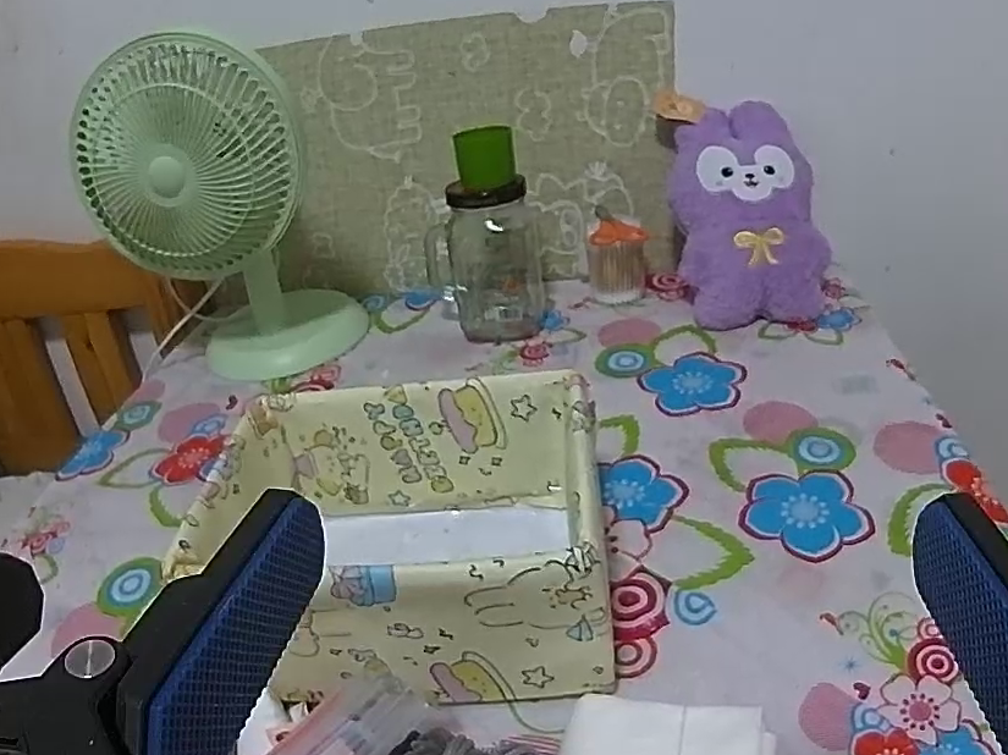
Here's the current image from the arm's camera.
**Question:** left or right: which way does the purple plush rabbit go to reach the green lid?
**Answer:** left

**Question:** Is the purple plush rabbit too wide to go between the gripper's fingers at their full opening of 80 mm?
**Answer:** yes

